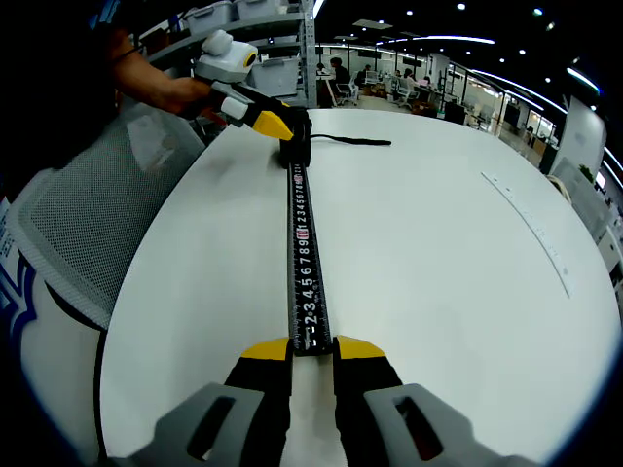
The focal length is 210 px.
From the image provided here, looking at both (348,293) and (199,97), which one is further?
(199,97)

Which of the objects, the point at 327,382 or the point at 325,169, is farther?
the point at 325,169

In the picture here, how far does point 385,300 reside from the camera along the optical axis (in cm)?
14.5

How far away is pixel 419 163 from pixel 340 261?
9.67 inches

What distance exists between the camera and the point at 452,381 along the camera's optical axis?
0.312ft

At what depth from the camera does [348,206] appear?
22.1 cm

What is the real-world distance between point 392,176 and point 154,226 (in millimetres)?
337

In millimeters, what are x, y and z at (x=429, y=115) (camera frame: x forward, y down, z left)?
(3364, -2731, -2491)

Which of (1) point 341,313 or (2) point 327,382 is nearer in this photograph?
(2) point 327,382

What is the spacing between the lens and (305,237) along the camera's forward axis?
0.179 meters

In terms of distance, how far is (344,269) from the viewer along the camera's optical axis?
0.547ft

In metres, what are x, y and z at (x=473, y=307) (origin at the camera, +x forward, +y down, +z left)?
(0.131, 0.058, -0.135)

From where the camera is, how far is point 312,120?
473 millimetres

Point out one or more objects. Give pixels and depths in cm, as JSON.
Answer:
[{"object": "case", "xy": [297, 151], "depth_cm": 26.4}, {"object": "blade", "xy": [304, 233], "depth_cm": 18.2}]

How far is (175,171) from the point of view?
0.331m

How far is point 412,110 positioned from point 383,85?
1.550 meters

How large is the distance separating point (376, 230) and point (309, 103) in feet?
3.411

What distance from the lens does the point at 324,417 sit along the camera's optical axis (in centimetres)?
9.1
